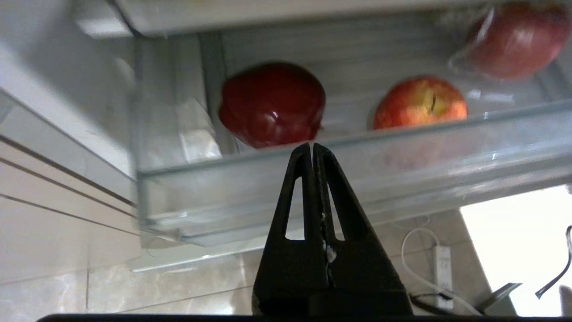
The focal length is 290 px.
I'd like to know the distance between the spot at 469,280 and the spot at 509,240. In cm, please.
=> 25.5 centimetres
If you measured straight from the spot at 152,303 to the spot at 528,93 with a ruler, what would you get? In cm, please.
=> 111.8 centimetres
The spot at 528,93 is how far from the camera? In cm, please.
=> 37.9 centimetres
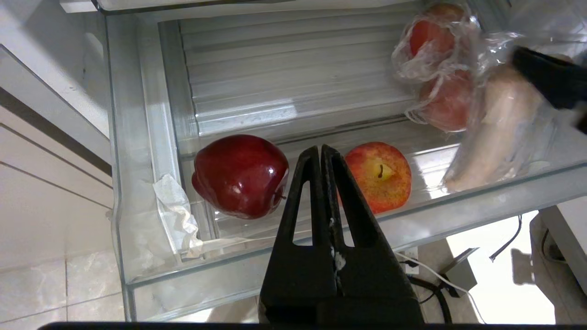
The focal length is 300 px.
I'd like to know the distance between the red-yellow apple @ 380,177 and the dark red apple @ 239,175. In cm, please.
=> 12.7 centimetres
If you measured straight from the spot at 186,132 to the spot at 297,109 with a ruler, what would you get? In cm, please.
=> 13.3 centimetres
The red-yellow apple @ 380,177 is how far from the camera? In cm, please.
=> 27.5 centimetres
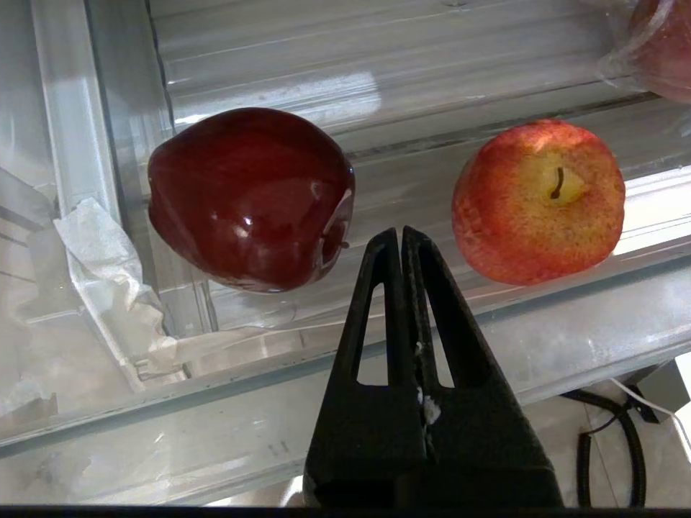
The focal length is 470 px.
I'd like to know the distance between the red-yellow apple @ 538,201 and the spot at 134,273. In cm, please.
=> 16.7 centimetres
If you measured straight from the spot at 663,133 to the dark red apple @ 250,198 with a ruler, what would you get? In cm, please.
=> 26.4 centimetres
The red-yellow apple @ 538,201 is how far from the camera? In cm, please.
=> 18.8 centimetres
